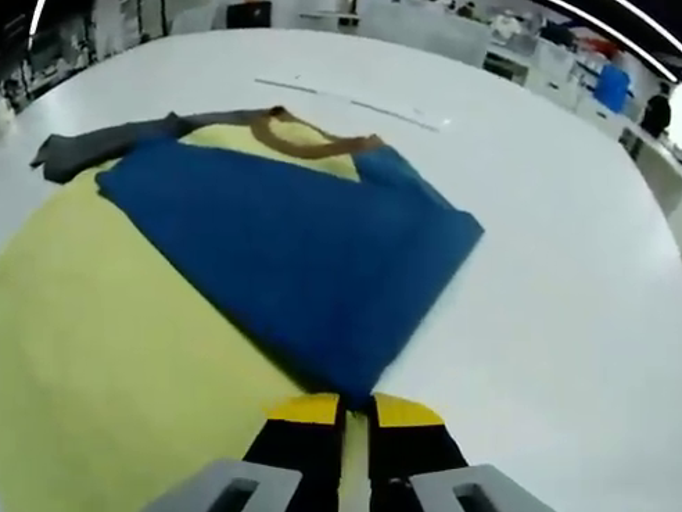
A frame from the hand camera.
what depth is the spot at pixel 132,300 at
Answer in centimeters.

13.3 cm

So how far away from us is the spot at pixel 273,261 in this picture? Answer in centimeters.

15.9 cm

What's the range from the camera to the spot at pixel 218,258? Answer in centimeters.

15.8 cm

How far apart are the spot at pixel 218,258 and the spot at pixel 137,414 in real space, point to point? Answer in centimeters.

9.6 cm

